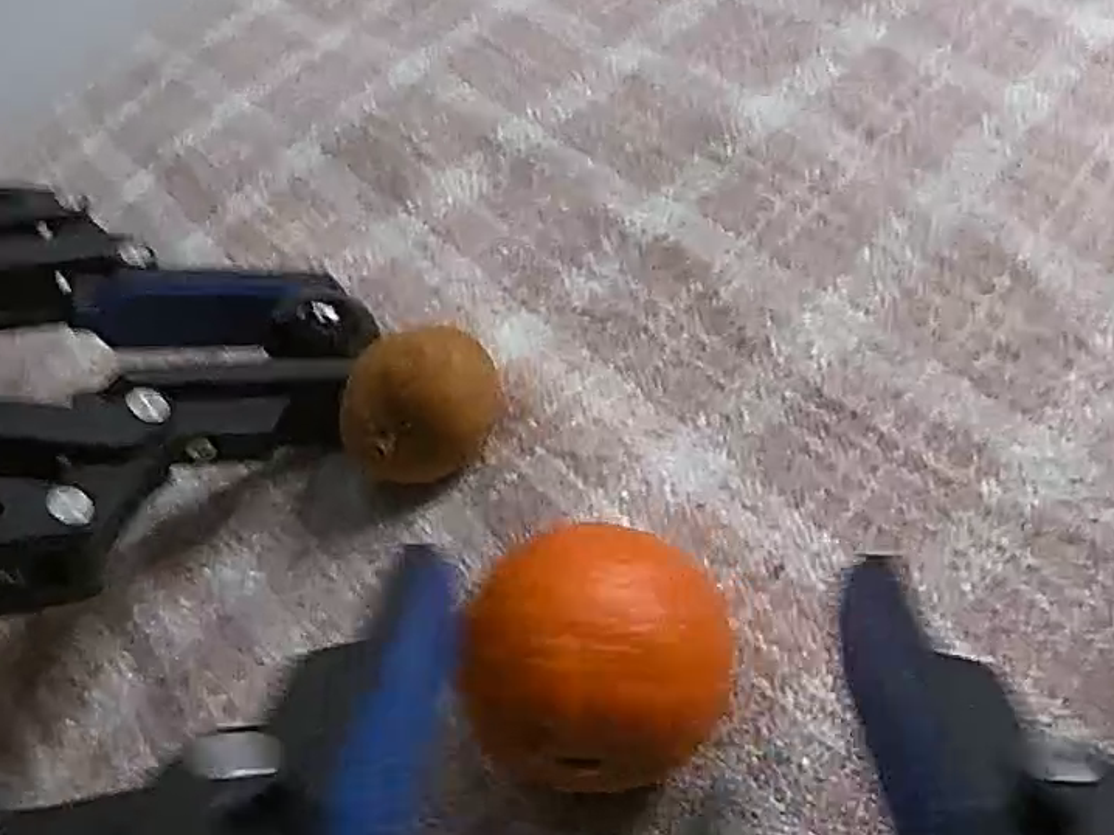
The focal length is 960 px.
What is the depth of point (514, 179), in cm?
22.5
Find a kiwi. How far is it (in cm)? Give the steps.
Location: (422, 401)
Endpoints: (340, 417), (505, 394)
Apparent span = sqrt((505 - 340)^2 + (417 - 394)^2) = 167 px
Physical span: about 3.1 cm
Depth = focal length * physical span / apparent span = 960 * 3.1 / 167 = 17.8 cm
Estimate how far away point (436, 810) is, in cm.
13.8
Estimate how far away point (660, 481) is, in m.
0.167
